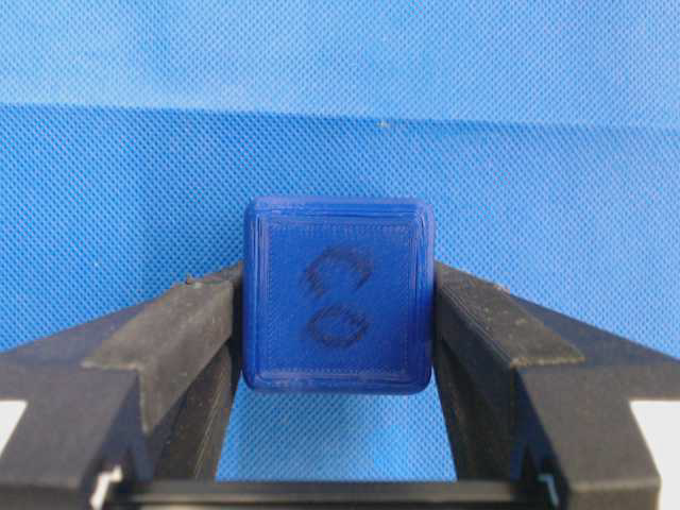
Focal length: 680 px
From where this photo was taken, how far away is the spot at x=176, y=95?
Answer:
17.6 cm
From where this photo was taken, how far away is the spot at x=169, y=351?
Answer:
10.2 cm
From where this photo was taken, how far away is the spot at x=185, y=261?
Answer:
17.7 cm
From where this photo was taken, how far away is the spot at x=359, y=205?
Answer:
13.4 cm
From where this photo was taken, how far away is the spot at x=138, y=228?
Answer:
17.7 cm
